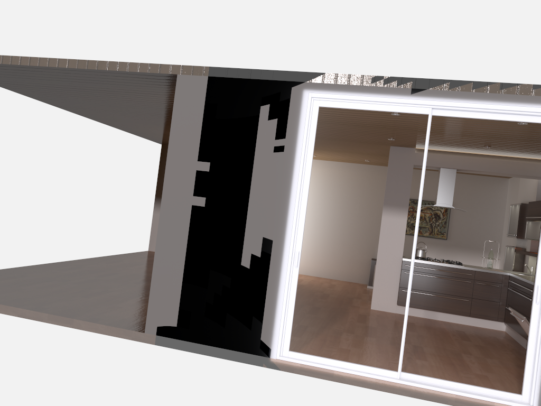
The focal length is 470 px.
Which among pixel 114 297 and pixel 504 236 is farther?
pixel 504 236

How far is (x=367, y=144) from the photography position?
7850 mm

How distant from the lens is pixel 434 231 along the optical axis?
10.3 m

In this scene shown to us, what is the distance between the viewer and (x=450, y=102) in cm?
426

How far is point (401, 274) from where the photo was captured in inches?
296

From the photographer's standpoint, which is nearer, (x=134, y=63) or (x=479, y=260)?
(x=134, y=63)

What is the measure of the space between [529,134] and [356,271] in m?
5.67

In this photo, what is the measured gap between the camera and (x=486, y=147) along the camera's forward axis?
6795 millimetres

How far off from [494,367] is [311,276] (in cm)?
578

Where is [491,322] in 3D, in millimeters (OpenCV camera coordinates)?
(3425, 1850, 7274)

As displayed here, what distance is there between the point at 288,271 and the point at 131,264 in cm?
558

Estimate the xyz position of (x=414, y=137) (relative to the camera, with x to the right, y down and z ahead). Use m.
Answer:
(2.07, -0.94, 6.73)

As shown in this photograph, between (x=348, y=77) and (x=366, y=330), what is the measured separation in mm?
3369

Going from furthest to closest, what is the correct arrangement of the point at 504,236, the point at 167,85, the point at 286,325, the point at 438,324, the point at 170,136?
the point at 504,236, the point at 438,324, the point at 167,85, the point at 170,136, the point at 286,325

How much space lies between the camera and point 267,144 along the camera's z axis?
4.63 meters

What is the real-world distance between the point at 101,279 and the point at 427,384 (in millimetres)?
5171

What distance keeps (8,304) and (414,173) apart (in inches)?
324

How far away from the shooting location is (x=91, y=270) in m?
8.01

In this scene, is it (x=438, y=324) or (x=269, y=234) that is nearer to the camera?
(x=269, y=234)

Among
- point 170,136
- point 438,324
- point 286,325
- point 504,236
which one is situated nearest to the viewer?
point 286,325

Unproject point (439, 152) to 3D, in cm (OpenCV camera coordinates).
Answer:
(274, -82, 757)

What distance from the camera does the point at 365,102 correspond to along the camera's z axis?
4446 millimetres

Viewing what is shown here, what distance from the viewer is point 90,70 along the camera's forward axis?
5.14 metres
